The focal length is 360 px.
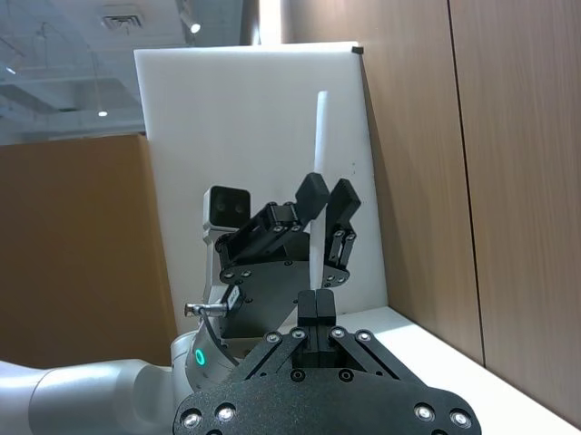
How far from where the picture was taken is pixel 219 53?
0.806 meters

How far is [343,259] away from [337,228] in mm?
22

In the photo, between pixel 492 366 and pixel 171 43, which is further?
pixel 171 43

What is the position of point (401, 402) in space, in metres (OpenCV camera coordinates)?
(0.029, 0.049, 0.094)

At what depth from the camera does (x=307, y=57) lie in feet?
2.744

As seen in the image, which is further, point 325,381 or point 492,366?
point 492,366

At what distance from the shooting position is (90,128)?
3.726 meters

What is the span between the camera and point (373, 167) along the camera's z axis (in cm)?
87.7

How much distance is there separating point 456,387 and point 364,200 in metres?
0.461

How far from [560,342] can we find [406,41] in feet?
1.803

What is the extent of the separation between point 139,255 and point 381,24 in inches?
27.94

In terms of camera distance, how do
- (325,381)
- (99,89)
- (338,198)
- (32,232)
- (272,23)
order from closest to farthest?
1. (325,381)
2. (338,198)
3. (32,232)
4. (272,23)
5. (99,89)

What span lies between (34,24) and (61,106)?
87.5 cm

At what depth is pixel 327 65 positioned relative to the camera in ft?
2.774

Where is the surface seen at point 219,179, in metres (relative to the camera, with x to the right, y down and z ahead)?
(-0.168, -0.087, 0.825)

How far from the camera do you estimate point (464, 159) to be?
56.1 centimetres

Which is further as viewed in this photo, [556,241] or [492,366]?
[492,366]

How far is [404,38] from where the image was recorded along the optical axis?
669 mm

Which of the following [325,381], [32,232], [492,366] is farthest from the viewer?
[32,232]

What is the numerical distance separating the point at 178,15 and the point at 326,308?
350.5 cm

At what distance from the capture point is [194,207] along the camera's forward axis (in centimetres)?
82.1

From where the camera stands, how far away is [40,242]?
0.728 m

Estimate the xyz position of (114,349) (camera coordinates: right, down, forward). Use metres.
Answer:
(-0.386, 0.288, 0.771)
